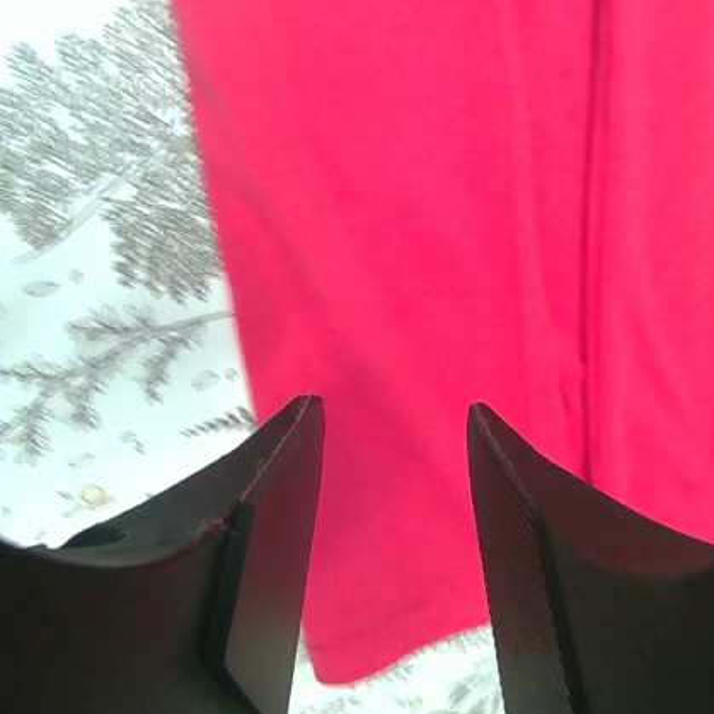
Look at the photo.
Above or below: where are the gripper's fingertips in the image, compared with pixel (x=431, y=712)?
above
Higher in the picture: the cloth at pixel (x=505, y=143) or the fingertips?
the cloth at pixel (x=505, y=143)
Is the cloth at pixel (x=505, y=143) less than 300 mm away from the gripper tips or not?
yep
